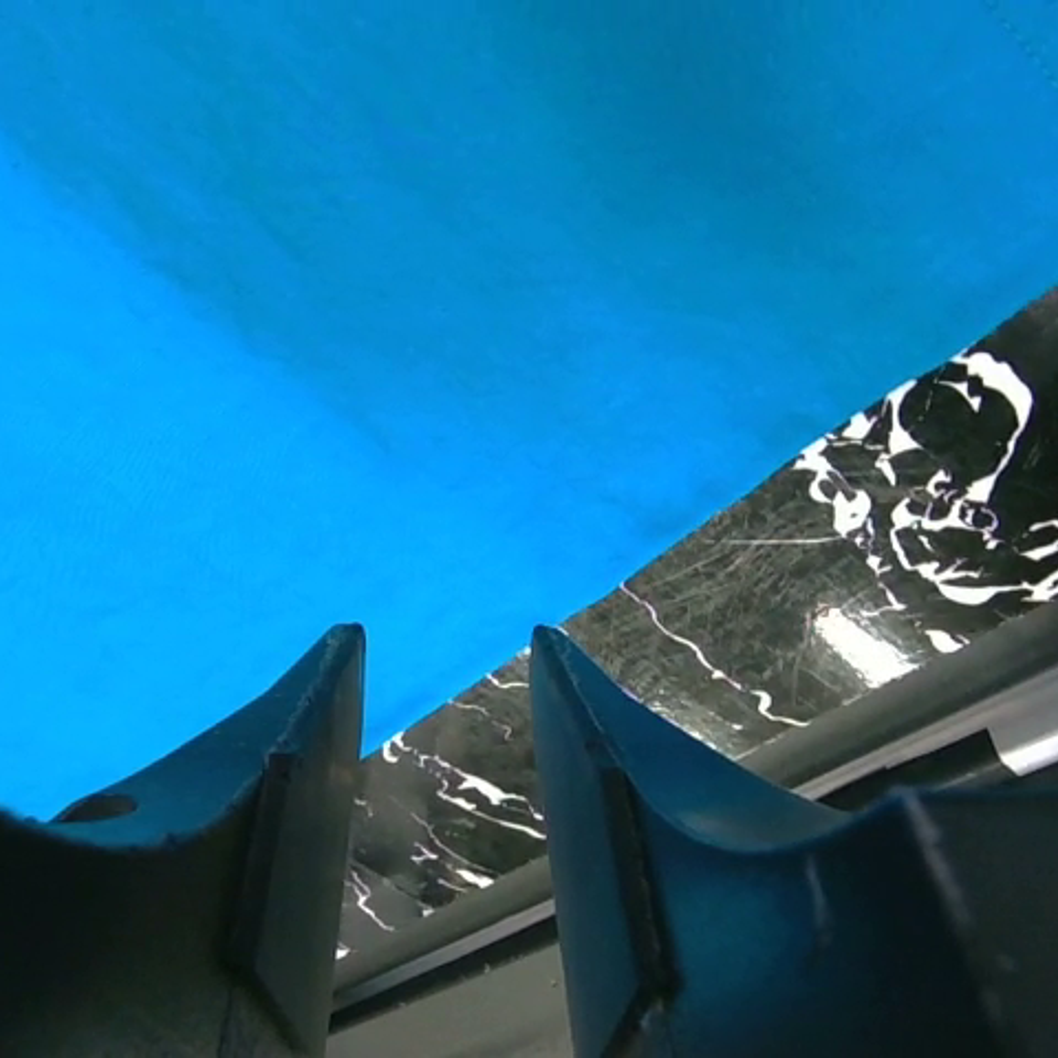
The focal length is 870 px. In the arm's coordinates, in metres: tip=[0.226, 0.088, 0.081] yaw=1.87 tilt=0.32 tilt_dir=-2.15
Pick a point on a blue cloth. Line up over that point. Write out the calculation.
Blue cloth: pixel (188, 336)
Spot straight below the gripper: (511, 443)
Offset right in the picture ≈ -0.077 m
Offset up in the picture ≈ 0.024 m
Picture right, in the arm's axes = (cos(yaw), sin(yaw)) = (cos(1.87), sin(1.87)) = (-0.295, 0.956)
Picture up, in the arm's axes = (-sin(yaw), cos(yaw)) = (-0.956, -0.295)
Move = offset right × picture right + offset up × picture up = -0.077 × (-0.295, 0.956) + 0.024 × (-0.956, -0.295) = (0.000, -0.081) m
Goal = tip + move = (0.226, 0.088) + (0.000, -0.081) = (0.226, 0.007) m
Length of the move = √(0.000² + (-0.081)²) = 0.081 m
Lined up to begin with (within 0.02 m)? 0.081 ≥ 0.02, so no
